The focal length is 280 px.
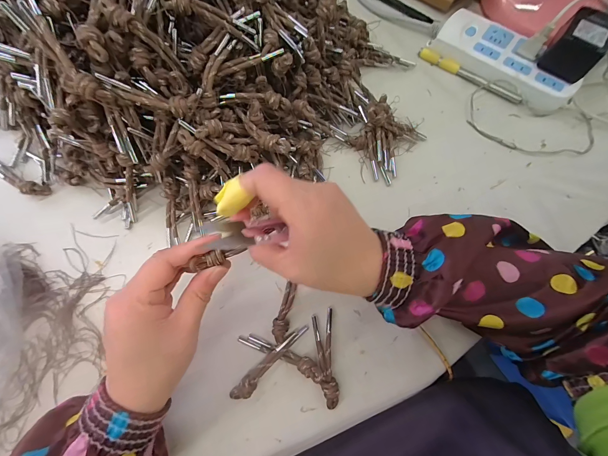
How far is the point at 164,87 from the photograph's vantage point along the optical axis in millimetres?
263

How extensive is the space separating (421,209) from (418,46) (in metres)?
0.252

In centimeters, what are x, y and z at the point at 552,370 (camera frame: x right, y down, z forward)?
(19.5, 11.1, 22.1)

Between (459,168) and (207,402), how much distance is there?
1.211 feet

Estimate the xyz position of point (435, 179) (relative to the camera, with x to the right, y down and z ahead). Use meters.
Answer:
(0.158, -0.058, 0.338)

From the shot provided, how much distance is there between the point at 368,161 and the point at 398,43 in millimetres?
210

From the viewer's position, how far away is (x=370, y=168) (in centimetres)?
34.3

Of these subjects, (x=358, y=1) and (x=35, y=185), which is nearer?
(x=35, y=185)

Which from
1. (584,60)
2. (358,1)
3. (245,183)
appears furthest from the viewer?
(358,1)

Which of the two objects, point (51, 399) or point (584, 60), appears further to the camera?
point (584, 60)

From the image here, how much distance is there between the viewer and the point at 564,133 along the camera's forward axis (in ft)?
1.152

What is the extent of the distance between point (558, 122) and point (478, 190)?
151 millimetres

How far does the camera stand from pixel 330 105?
340 mm

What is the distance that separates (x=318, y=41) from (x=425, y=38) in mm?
190

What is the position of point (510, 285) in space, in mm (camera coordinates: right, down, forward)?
(156, 44, 213)

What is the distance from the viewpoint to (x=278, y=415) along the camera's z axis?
0.868 feet

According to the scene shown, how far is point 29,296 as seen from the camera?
0.290m

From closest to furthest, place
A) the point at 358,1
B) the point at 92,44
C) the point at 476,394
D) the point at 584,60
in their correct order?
the point at 92,44, the point at 476,394, the point at 584,60, the point at 358,1

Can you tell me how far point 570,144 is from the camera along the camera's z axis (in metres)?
0.349

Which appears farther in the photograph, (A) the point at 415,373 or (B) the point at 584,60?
(B) the point at 584,60

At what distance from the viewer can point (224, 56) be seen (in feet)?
0.884

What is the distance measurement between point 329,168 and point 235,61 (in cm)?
15.0

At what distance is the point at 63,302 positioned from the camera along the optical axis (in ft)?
0.974
